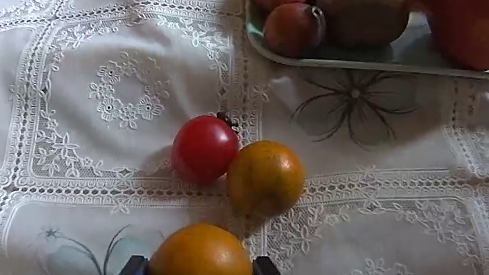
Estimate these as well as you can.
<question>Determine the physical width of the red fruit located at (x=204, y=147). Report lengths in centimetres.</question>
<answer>3.1 cm.</answer>
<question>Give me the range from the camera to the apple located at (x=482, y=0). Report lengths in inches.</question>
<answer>7.5 in.</answer>
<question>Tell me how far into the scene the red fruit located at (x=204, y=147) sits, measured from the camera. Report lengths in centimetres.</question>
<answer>22.0 cm.</answer>
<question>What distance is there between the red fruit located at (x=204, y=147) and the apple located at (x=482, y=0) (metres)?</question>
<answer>0.176 m.</answer>
